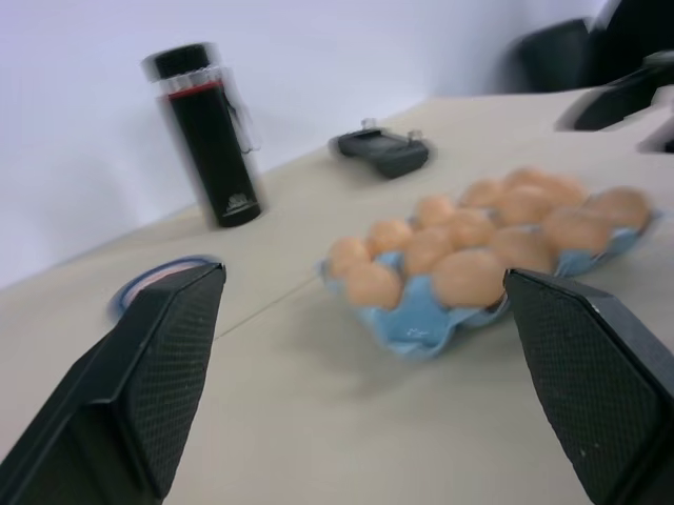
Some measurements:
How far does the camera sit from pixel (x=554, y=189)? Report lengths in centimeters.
It's about 33.3 centimeters away.
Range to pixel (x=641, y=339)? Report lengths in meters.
Roughly 0.065 meters from the viewpoint.
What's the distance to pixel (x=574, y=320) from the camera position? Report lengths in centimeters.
About 7.5 centimeters from the camera.
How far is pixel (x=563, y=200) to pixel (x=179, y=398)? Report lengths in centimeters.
Best guess: 32.9 centimeters.
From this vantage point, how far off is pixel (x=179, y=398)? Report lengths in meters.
Roughly 0.074 meters from the viewpoint.
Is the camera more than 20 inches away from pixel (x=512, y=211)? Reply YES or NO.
NO
